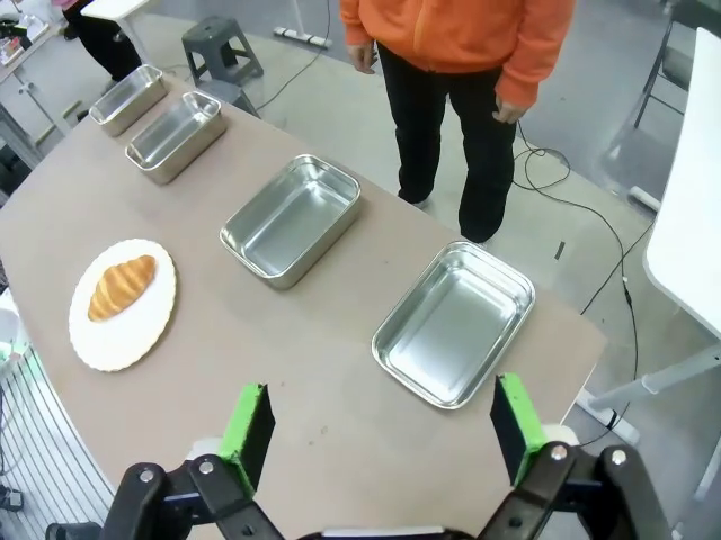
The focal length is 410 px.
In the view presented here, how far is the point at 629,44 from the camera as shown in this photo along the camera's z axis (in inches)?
78.24

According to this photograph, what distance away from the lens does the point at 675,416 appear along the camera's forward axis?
111.3 centimetres

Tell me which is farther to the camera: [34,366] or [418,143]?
[418,143]

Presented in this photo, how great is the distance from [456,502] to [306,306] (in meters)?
0.308

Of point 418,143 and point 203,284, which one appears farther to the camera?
point 418,143

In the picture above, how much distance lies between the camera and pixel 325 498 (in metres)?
0.424

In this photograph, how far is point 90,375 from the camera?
1.722 feet

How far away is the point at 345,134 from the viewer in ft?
6.251

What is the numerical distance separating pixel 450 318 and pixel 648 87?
6.720 feet

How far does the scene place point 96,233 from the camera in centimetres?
64.4

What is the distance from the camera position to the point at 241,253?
572mm

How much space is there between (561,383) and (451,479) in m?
0.178

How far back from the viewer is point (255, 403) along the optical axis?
0.123 meters

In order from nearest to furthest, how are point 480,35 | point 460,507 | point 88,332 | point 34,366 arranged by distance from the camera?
1. point 460,507
2. point 88,332
3. point 480,35
4. point 34,366

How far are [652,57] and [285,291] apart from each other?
2871 millimetres

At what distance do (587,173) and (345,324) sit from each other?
162.1 cm

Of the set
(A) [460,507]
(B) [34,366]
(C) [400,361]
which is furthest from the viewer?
(B) [34,366]

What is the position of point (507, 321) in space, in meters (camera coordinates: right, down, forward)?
(0.184, 0.054, 0.490)

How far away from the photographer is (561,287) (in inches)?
55.87

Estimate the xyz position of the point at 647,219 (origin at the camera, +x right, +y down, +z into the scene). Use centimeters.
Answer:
(126.6, -26.0, 148.2)

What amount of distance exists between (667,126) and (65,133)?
3555 millimetres

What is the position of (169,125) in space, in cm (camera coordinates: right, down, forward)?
(-38.0, -30.4, 70.8)

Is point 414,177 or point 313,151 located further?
point 414,177
